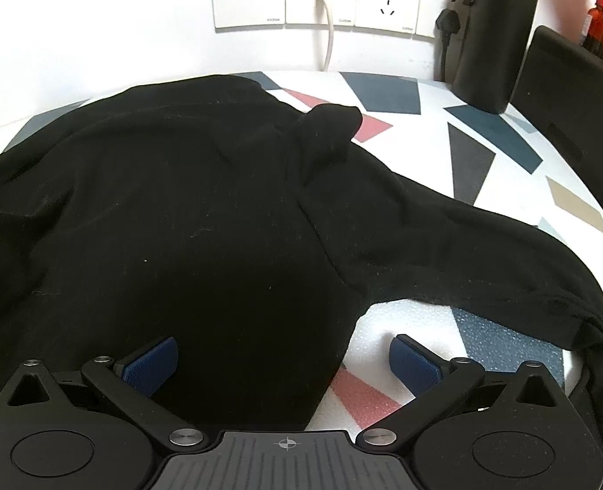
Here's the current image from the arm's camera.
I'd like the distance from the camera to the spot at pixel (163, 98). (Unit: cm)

29.7 cm

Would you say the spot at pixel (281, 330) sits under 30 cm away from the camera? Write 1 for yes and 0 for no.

1

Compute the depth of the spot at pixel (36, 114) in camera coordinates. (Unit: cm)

35.4 cm

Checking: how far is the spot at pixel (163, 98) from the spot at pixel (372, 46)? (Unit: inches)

10.9 in

